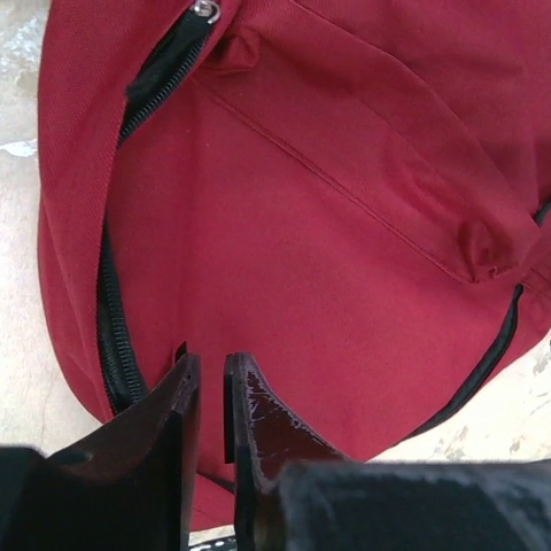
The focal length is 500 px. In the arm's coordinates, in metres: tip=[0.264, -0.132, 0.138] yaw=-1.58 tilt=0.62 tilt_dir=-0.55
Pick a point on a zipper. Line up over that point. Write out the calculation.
Zipper: at (172, 57)
Going straight down, the gripper lands at: (162, 281)
Offset right in the picture ≈ 0.002 m
Offset up in the picture ≈ 0.091 m
Picture right, in the arm's axes = (cos(yaw), sin(yaw)) = (cos(-1.58), sin(-1.58)) = (-0.009, -1.000)
Picture up, in the arm's axes = (-sin(yaw), cos(yaw)) = (1.000, -0.009)
Move = offset right × picture right + offset up × picture up = 0.002 × (-0.009, -1.000) + 0.091 × (1.000, -0.009) = (0.091, -0.003) m
Target = tip + move = (0.264, -0.132) + (0.091, -0.003) = (0.355, -0.135) m
Length of the move = √(0.091² + (-0.003)²) = 0.091 m
Already lined up (within 0.02 m)? 0.091 ≥ 0.02, so no
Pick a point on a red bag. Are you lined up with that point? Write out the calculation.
Red bag: at (328, 192)
Going straight down, the gripper lands at: (162, 281)
Offset right in the picture ≈ 0.091 m
Offset up in the picture ≈ 0.035 m
Picture right, in the arm's axes = (cos(yaw), sin(yaw)) = (cos(-1.58), sin(-1.58)) = (-0.009, -1.000)
Picture up, in the arm's axes = (-sin(yaw), cos(yaw)) = (1.000, -0.009)
Move = offset right × picture right + offset up × picture up = 0.091 × (-0.009, -1.000) + 0.035 × (1.000, -0.009) = (0.034, -0.091) m
Target = tip + move = (0.264, -0.132) + (0.034, -0.091) = (0.298, -0.223) m
Length of the move = √(0.034² + (-0.091)²) = 0.097 m
Lined up (within 0.02 m)? 0.097 ≥ 0.02, so no
